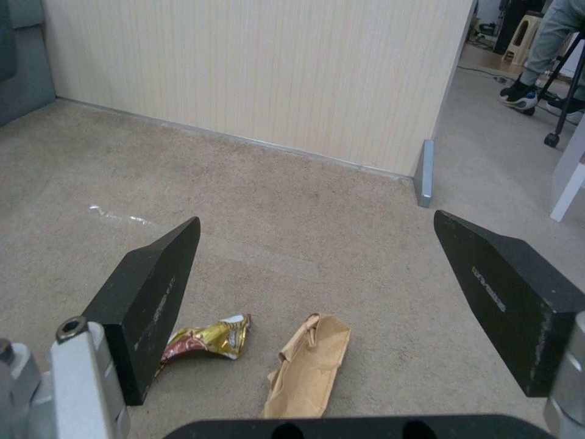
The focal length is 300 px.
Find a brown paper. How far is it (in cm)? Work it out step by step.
Position in the image: (299, 392)
Opposite edges: (281, 361), (334, 379)
Span in the image = sqrt((334 - 281)^2 + (379 - 361)^2) = 56 px
Physical span ≈ 8.2 cm
Depth = focal length * physical span / span in the image = 300 * 8.2 / 56 = 43.9 cm
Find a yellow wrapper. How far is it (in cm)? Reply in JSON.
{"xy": [222, 337], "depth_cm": 44.8}
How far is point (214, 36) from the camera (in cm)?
90.6
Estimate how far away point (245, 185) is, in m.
0.833
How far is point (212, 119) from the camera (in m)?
1.012
